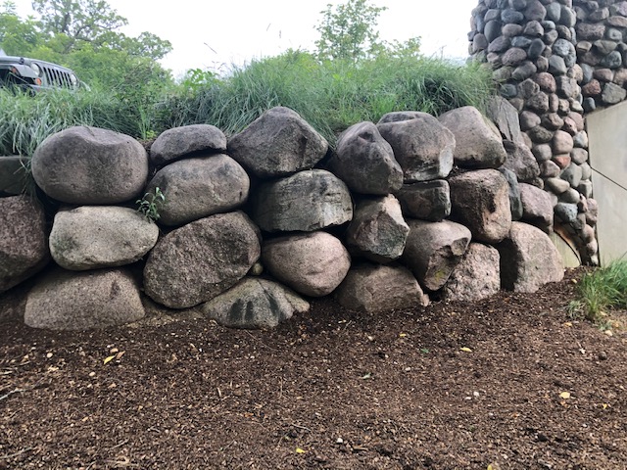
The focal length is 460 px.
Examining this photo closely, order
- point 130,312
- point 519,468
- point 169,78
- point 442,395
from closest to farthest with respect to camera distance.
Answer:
point 519,468, point 442,395, point 130,312, point 169,78

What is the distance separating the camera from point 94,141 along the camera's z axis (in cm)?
243

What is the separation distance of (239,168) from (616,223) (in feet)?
13.4

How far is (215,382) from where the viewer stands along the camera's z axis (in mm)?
2152

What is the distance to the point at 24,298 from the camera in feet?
8.41

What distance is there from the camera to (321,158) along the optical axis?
2.87m

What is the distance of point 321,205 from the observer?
9.00ft

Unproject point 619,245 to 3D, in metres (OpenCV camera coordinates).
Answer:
(3.10, 0.10, 4.67)

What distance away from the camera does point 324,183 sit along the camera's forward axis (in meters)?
2.76

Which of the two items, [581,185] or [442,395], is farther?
[581,185]

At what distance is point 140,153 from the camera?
2.62 metres

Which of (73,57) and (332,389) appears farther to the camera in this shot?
(73,57)

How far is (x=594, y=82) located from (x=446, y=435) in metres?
4.20

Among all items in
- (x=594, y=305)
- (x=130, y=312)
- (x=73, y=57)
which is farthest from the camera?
(x=73, y=57)

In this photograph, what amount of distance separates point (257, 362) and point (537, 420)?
1293mm

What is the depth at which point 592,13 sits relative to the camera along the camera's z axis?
440 cm

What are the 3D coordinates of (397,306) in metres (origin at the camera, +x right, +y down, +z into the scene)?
(0.54, 0.46, 2.95)

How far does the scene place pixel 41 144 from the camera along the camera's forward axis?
8.01ft

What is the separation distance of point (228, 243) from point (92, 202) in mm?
763

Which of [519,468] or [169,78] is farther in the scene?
[169,78]

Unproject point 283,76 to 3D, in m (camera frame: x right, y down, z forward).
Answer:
(-0.23, -1.19, 3.48)

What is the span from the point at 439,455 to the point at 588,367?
118cm

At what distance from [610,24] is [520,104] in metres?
1.40
